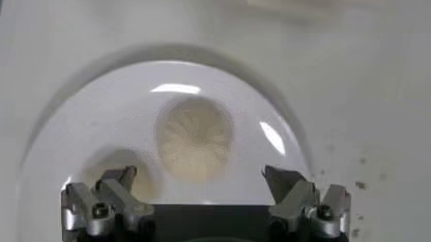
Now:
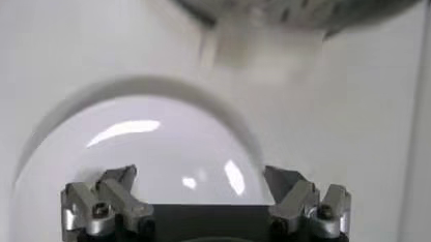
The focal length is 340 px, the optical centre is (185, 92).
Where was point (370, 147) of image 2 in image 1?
[424, 127]
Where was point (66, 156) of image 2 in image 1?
[79, 127]
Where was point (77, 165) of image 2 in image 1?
[91, 139]
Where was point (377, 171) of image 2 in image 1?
out of view
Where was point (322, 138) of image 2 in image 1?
[369, 115]
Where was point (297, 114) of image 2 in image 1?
[339, 87]
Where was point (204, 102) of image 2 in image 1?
[234, 72]
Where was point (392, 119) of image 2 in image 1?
out of view
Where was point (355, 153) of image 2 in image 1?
[408, 134]
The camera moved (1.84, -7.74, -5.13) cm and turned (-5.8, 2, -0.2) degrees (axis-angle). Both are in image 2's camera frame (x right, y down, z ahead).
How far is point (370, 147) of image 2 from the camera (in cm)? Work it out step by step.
Same point in image 1: (424, 127)
Lens distortion: small
Without the rotation = (424, 127) rotated by (5.8, -2, 0.2) degrees = (405, 93)
Disparity in y = 93 − 147 = -54 px
Pixels from centre = 93 − 92 = 1 px
Depth = (focal length × move down − pixels from centre × move ahead) ÷ disparity = (340 × (-7.74) − 1 × (-5.13)) ÷ (-54) = (-2631.6 − (-5.13)) ÷ (-54) = -2626.47 ÷ (-54) = 48.6 cm
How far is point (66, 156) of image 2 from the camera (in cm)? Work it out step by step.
Same point in image 1: (79, 127)
Lens distortion: small
Without the rotation = (79, 127) rotated by (5.8, -2, 0.2) degrees = (66, 92)
Disparity in y = 92 − 156 = -64 px
Pixels from centre = 92 − 92 = 0 px
Depth = (focal length × move down − pixels from centre × move ahead) ÷ disparity = (340 × (-7.74) − 0 × (-5.13)) ÷ (-64) = (-2631.6 − 0) ÷ (-64) = -2631.6 ÷ (-64) = 41.1 cm
